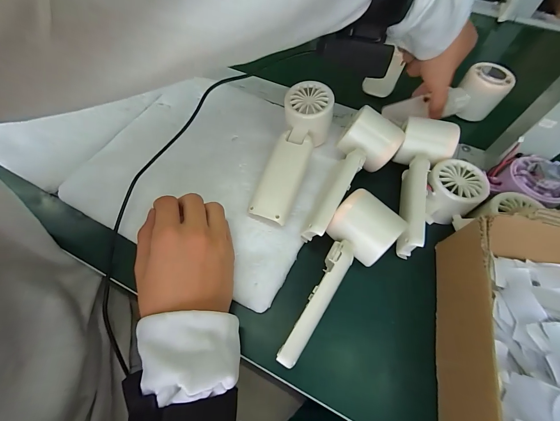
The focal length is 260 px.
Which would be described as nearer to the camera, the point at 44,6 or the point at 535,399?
the point at 44,6

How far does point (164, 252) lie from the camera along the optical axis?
200 millimetres

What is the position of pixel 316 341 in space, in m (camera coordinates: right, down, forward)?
(0.034, 0.119, 0.239)

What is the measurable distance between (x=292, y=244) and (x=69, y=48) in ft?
0.728

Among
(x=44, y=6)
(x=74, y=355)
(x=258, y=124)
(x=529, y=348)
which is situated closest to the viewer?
(x=44, y=6)

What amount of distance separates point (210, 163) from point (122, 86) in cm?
12.3

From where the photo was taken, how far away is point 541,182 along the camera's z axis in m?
0.252

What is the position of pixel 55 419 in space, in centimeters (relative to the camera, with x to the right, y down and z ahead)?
(-18.1, 16.8, 21.0)

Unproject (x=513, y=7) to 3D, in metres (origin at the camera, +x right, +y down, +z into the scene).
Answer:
(0.431, -0.374, 0.482)

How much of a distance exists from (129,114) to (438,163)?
1.236 feet

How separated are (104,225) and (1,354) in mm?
127

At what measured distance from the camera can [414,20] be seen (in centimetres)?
22.0

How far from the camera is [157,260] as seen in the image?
19.9cm

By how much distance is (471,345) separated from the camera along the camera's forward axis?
19.2 centimetres

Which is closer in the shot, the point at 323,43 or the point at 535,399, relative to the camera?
the point at 535,399

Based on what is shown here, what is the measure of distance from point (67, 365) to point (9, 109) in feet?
0.724

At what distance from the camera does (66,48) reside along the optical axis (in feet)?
0.540

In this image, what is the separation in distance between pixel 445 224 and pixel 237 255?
0.738ft

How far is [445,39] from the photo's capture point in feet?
0.765

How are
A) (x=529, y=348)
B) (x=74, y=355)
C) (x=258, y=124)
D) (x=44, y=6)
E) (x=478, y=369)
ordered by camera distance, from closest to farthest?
(x=44, y=6) < (x=478, y=369) < (x=529, y=348) < (x=74, y=355) < (x=258, y=124)

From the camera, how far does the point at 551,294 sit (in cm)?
22.4

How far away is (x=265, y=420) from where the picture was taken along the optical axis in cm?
30.6
